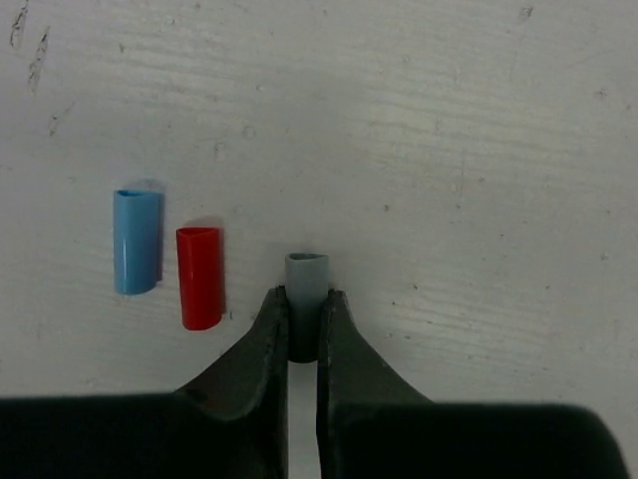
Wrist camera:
Estimate the distance between the camera and point (28, 1). (in cm)

13.3 centimetres

How far is point (595, 272) located from point (570, 222)? (in cm)

2.0 centimetres

Which is farther away in this picture, point (116, 392) or point (278, 42)?

point (116, 392)

What's the z-distance of point (249, 121) from the camera? (in cm)

14.0 centimetres

Where along the depth axis is point (146, 60), counting from the camera? (in cm)

13.6 centimetres

Quick one: depth of point (595, 272)? (in cm)

15.0 centimetres

In this picture, how far from the camera is point (570, 222)? (in cm)

14.7 centimetres

